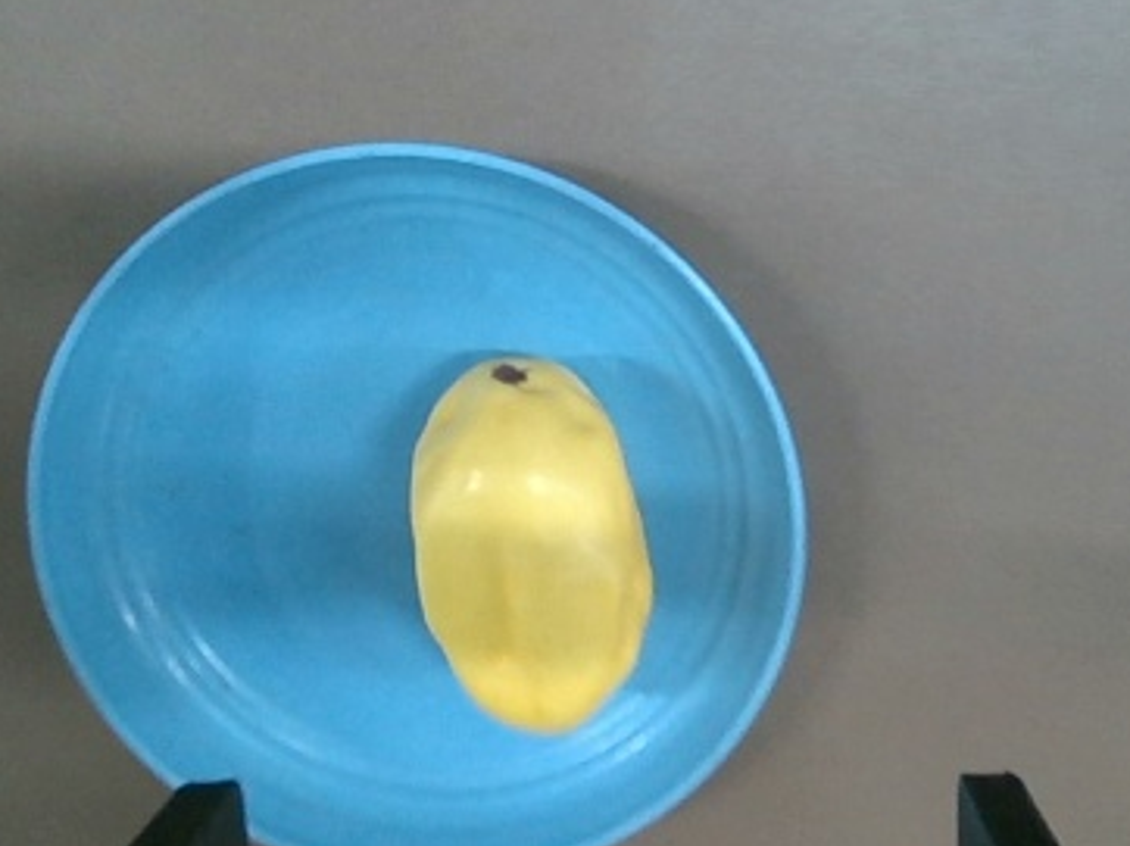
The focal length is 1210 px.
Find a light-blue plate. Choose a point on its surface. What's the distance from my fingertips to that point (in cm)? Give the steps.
Where the fingertips would meet: pixel (605, 807), depth ≈ 16.4 cm
Light-blue plate: pixel (251, 376), depth ≈ 31.1 cm
Ahead = object depth - fingertip depth = 31.1 - 16.4 = 14.7 cm
Right of the fingertips ≈ -10.1 cm
Down from the fingertips ≈ -5.7 cm
Distance = sqrt(ahead^2 + right^2 + down^2) = sqrt(14.7^2 + (-10.1)^2 + (-5.7)^2) = 18.7 cm
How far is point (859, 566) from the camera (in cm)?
32.4
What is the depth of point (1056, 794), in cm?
33.6
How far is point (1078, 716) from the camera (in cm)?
33.0
